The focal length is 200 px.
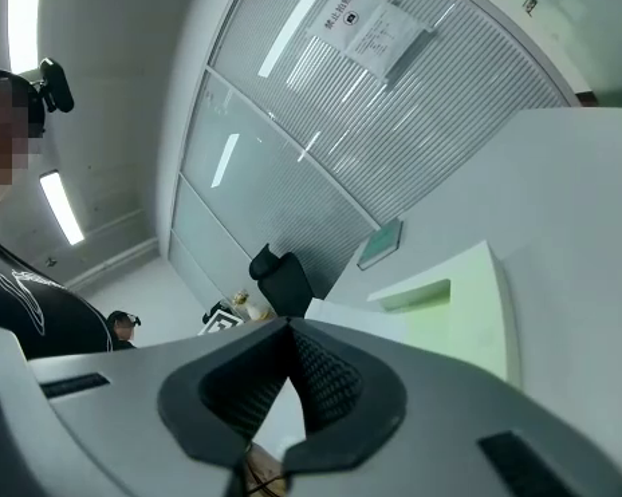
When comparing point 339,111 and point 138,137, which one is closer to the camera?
point 339,111

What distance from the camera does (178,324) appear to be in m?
3.009

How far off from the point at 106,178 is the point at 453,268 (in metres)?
3.919

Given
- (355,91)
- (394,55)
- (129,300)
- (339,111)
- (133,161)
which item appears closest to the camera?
(394,55)

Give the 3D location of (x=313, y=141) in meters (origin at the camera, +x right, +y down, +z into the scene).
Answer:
(0.018, -0.597, 1.036)

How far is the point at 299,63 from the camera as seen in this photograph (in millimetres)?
825

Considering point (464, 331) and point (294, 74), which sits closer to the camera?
point (464, 331)

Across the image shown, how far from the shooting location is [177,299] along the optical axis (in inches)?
125.14

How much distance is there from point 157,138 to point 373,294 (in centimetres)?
268.8

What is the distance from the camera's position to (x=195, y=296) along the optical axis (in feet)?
11.028

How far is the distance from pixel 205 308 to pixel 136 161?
275.3 centimetres

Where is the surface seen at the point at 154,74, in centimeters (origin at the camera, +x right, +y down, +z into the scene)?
(-164.8, -181.6, 131.2)

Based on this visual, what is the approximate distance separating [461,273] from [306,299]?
1169mm

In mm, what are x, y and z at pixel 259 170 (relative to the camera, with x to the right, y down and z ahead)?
(-362, -545, 1327)

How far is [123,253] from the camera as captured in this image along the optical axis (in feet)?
8.622

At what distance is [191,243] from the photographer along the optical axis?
7.932 feet

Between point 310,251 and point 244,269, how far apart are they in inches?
35.23

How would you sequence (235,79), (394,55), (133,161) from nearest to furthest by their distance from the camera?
(394,55) < (235,79) < (133,161)

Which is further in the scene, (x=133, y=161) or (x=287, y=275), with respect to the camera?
(x=133, y=161)

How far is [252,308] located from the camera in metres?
1.864

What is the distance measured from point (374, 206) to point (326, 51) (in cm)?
85.7

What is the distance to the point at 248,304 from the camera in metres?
1.870

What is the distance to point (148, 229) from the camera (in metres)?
3.218
